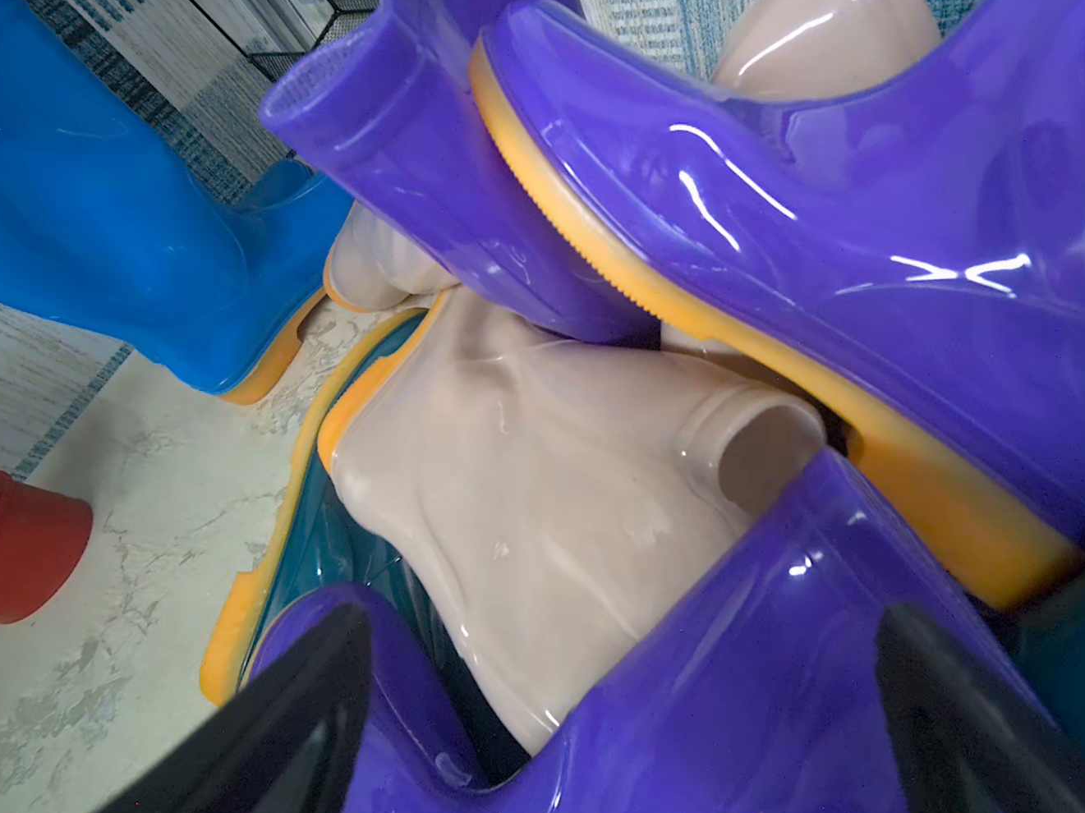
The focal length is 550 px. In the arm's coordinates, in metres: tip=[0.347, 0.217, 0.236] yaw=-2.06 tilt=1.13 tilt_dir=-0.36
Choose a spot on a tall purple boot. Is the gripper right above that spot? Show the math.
Tall purple boot: pixel (729, 727)
Spot straight below the gripper: (700, 693)
Error right in the picture ≈ 0.006 m
Error up in the picture ≈ -0.007 m
Picture right, in the arm's axes = (cos(yaw), sin(yaw)) = (cos(-2.06), sin(-2.06)) = (-0.470, -0.883)
Picture up, in the arm's axes = (-sin(yaw), cos(yaw)) = (0.883, -0.470)
Move = error right × picture right + error up × picture up = 0.006 × (-0.470, -0.883) + (-0.007) × (0.883, -0.470) = (-0.009, -0.002) m
Goal = tip + move = (0.347, 0.217) + (-0.009, -0.002) = (0.338, 0.215) m
Distance to move = √((-0.009)² + (-0.002)²) = 0.009 m
Lined up (within 0.02 m)? 0.009 < 0.02, so yes
